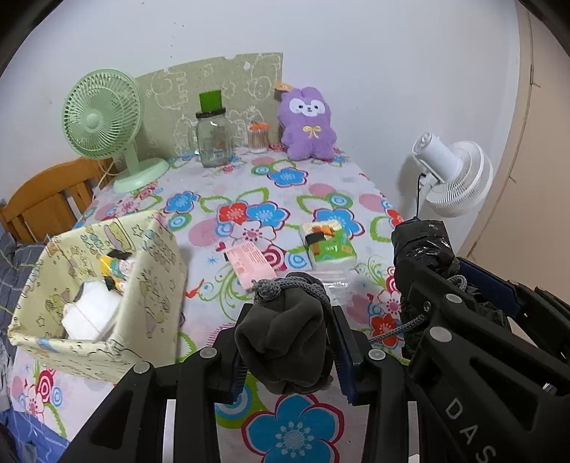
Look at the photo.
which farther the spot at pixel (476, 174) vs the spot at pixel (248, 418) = the spot at pixel (476, 174)
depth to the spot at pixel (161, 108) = 51 centimeters
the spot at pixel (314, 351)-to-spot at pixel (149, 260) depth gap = 9 centimeters
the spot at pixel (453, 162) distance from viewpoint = 53 centimeters
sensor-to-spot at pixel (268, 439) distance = 13 centimeters
